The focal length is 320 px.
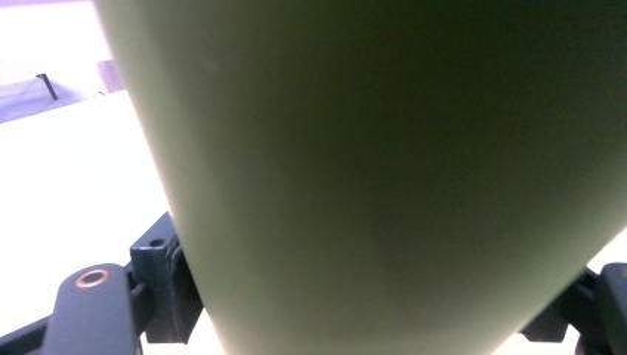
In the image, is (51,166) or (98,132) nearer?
(51,166)

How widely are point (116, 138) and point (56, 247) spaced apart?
0.451ft

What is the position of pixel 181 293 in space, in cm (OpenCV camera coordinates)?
(-3.0, 2.7, 7.3)

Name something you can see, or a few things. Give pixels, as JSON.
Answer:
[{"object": "green bottle", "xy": [370, 161]}]

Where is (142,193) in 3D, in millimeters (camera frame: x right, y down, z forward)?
(-133, 12, 248)

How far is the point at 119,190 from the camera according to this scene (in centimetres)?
24.9

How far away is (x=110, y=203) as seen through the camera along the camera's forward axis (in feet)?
0.778

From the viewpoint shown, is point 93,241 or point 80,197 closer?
point 93,241

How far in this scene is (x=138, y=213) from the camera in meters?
0.230

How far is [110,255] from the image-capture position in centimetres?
20.0

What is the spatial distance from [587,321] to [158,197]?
25.1cm

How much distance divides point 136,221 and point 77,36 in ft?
4.940

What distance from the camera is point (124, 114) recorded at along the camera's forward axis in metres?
0.348

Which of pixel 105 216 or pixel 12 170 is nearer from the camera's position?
pixel 105 216

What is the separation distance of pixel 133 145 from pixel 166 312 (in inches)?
10.68

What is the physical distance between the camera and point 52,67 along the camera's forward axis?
1.300 metres

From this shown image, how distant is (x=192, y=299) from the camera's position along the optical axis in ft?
0.257

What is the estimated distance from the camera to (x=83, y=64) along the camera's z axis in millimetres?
1379
